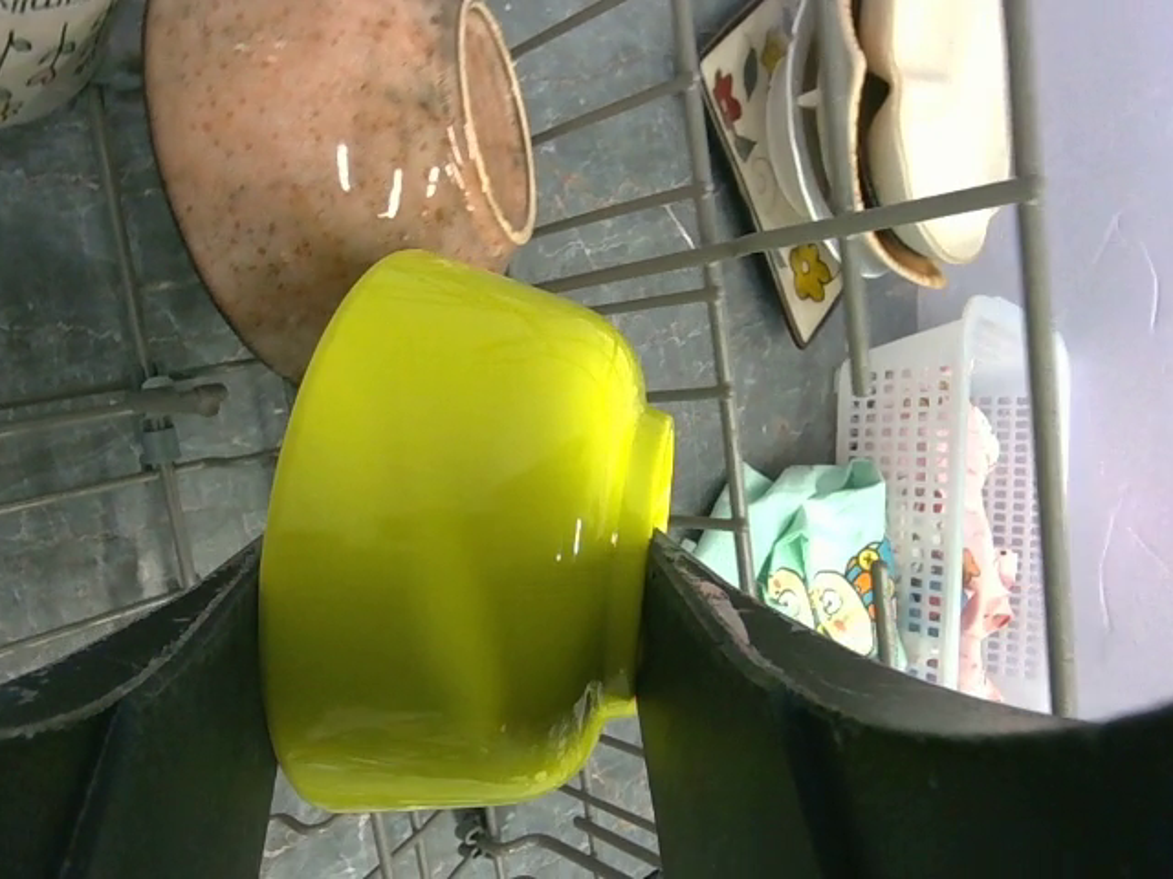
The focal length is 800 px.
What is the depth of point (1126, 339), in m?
0.65
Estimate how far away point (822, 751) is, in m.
0.06
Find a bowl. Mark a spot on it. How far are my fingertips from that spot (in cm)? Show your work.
Where the fingertips would meet: at (460, 541), depth ≈ 14.9 cm
Bowl: at (477, 467), depth ≈ 11.5 cm
Ahead = object depth − fingertip depth = 11.5 − 14.9 = -3.4 cm
Right of the fingertips ≈ 0.3 cm
Down from the fingertips ≈ -1.5 cm
Distance = √(ahead² + right² + down²) = √((-3.4)² + 0.3² + (-1.5)²) = 3.7 cm
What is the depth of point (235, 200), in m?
0.18
